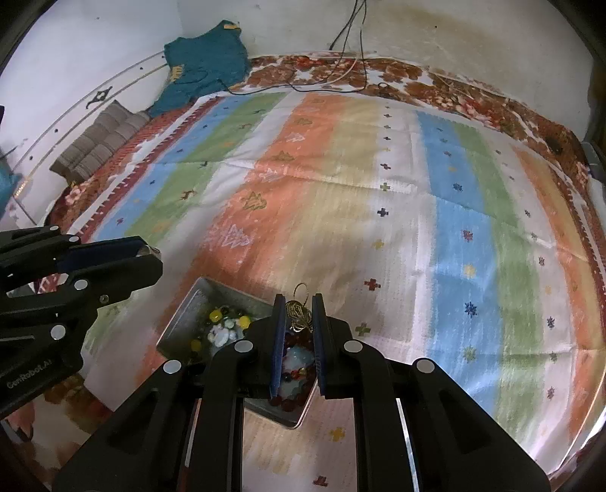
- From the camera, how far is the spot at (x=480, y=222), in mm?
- Approximately 295 mm
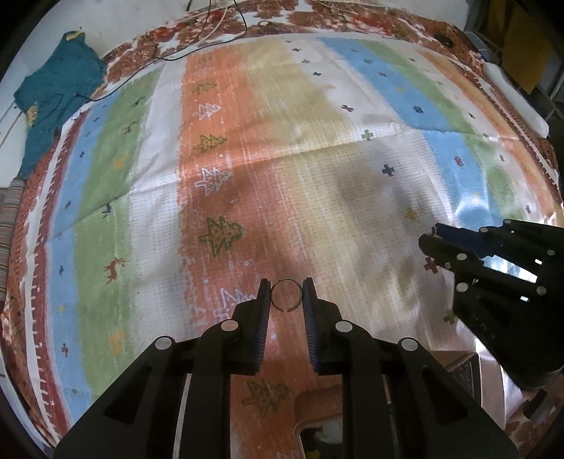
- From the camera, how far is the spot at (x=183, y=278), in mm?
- Approximately 175 mm
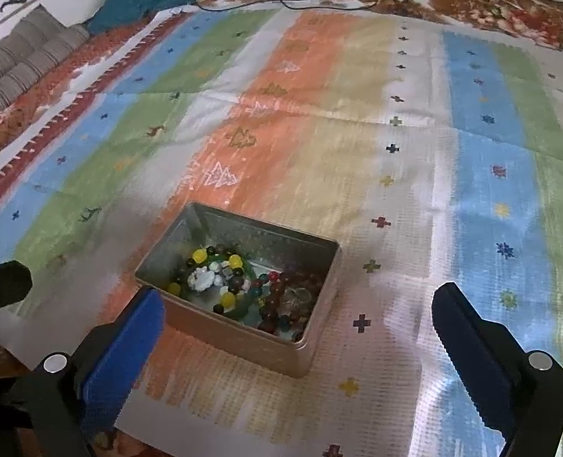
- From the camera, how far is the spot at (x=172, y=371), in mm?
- Approximately 259 mm
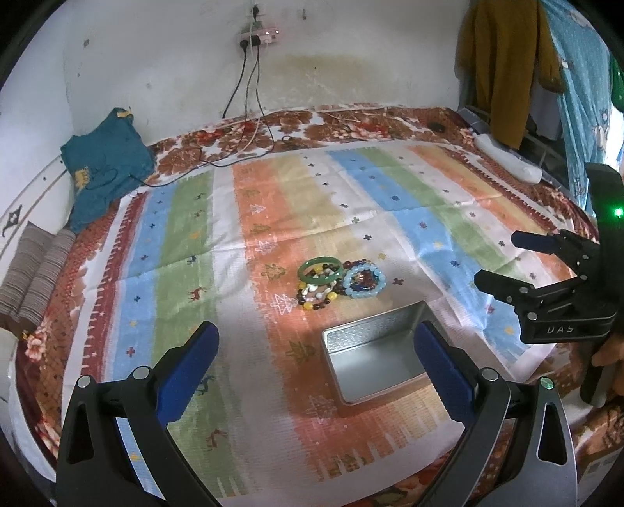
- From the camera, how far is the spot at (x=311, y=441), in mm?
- Approximately 207 mm
